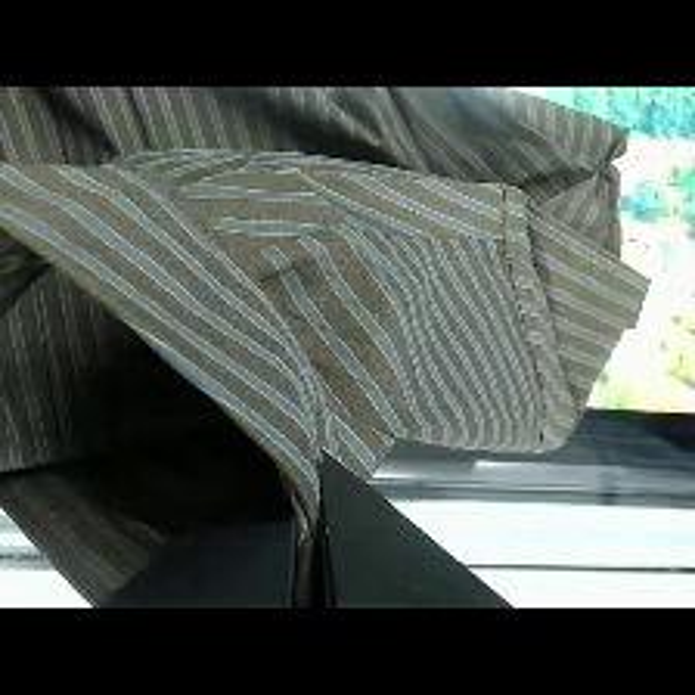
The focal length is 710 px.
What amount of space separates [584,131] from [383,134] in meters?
0.122

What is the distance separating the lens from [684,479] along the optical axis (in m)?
0.452

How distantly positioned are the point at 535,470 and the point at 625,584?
0.093m

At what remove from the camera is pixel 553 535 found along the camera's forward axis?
44.4 cm

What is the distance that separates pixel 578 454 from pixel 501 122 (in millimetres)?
206

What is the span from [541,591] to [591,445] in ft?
0.316

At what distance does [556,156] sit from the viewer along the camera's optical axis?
404 mm

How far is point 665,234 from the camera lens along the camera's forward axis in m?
0.429

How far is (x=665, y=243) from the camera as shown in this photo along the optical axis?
1.408 ft

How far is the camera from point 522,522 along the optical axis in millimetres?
442

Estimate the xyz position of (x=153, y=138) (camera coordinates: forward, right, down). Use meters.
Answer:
(0.375, -0.078, -0.130)

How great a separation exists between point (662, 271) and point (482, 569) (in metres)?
0.211

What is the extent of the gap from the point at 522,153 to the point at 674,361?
158mm

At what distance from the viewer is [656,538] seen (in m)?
0.451

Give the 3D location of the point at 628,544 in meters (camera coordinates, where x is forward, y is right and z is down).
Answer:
(0.450, 0.206, 0.101)

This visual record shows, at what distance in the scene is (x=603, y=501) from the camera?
1.468 feet

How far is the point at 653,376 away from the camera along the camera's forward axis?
17.07 inches

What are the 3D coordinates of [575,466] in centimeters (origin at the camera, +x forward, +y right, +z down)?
(44.5, 17.2, 5.2)
